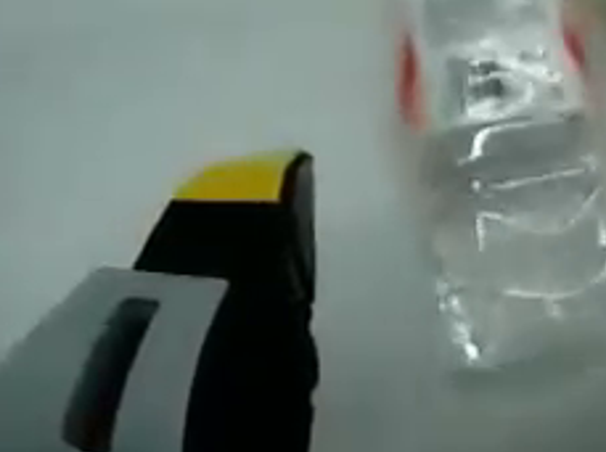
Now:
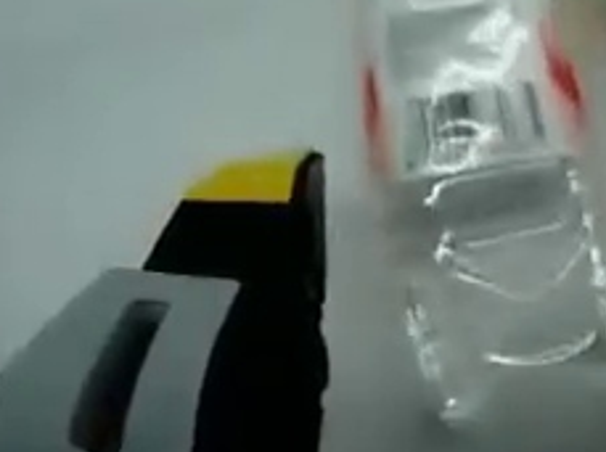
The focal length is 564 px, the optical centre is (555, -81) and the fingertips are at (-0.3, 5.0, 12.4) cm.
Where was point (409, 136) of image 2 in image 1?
[445, 96]
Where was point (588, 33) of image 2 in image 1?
[593, 29]
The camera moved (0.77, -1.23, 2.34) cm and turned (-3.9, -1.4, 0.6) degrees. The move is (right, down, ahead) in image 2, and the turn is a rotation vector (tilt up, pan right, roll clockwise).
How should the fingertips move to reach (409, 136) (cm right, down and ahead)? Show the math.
Match in image 1: (445, 96)
Lens distortion: too large to triangulate
Depth by eye ≈ 11.2 cm
Right of the camera ≈ -3.1 cm
Down from the camera ≈ 4.7 cm
Offset = (right, down, depth) - fingertips = (-3.1, 4.7, 11.2) - (-0.3, 5.0, 12.4) = (-2.8, -0.3, -1.2) cm
Would the fingertips close on that exact spot? maybe
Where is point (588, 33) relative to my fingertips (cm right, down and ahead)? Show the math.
Match in image 1: (593, 29)
Lens distortion: small
Without the rotation = (593, 29) rotated by (3.9, 1.4, -0.6) degrees = (607, -11)
Disparity in y = -11 - 33 = -44 px
Pixels from centre = -11 - (-81) = 70 px
Depth = (focal length · move down - pixels from centre · move ahead) / disparity = (564 · (-1.23) - 70 · 2.34) / (-44) = (-693.72 - 163.8) / (-44) = -857.52 / (-44) = 19.5 cm
Right of the camera = (x - centre x) · depth / focal length = (588 - 555) · 19.5 / 564 = 1.1 cm
Down from the camera = (y - centre y) · depth / focal length = (33 - (-81)) · 19.5 / 564 = 3.9 cm
Offset = (right, down, depth) - fingertips = (1.1, 3.9, 19.5) - (-0.3, 5.0, 12.4) = (1.4, -1.1, 7.1) cm
Would the fingertips close on that exact spot? no
